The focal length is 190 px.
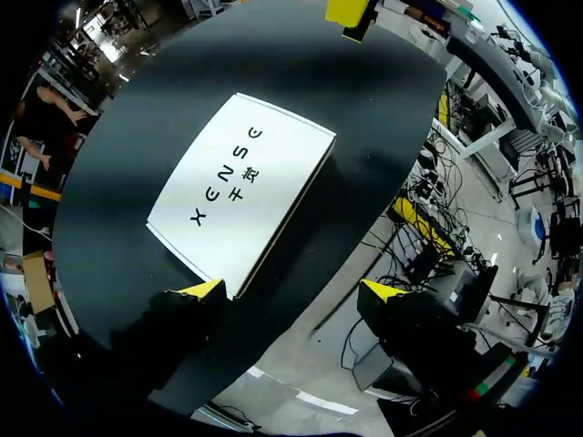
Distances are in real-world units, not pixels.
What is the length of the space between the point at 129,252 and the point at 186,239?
0.156 metres

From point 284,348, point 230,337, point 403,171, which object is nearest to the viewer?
point 230,337

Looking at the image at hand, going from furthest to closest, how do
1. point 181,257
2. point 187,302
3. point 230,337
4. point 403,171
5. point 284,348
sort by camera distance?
1. point 284,348
2. point 403,171
3. point 230,337
4. point 181,257
5. point 187,302

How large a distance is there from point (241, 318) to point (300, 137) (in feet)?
0.710

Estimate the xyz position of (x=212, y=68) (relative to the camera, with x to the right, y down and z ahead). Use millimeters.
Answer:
(-151, -273, 262)

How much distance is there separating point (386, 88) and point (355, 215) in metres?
0.228

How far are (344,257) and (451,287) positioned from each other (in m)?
0.813

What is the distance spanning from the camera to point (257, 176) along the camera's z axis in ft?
0.597

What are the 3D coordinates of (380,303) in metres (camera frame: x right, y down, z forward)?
(0.042, 0.043, 0.078)

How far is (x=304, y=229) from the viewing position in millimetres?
214

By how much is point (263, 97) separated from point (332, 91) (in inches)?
4.00

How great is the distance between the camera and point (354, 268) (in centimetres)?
91.3

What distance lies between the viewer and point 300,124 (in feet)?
0.622

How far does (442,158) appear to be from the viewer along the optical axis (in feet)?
3.318

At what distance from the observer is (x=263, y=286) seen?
0.678 feet

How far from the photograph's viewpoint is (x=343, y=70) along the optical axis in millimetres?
249

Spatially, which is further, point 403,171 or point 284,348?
point 284,348

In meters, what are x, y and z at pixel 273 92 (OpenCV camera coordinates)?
(-0.029, -0.180, 0.244)

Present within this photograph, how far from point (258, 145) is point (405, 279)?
0.949 metres

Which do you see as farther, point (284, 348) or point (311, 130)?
point (284, 348)

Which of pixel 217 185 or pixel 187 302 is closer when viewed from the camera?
pixel 187 302

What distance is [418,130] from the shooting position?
9.06 inches

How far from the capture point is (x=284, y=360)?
2.832 feet
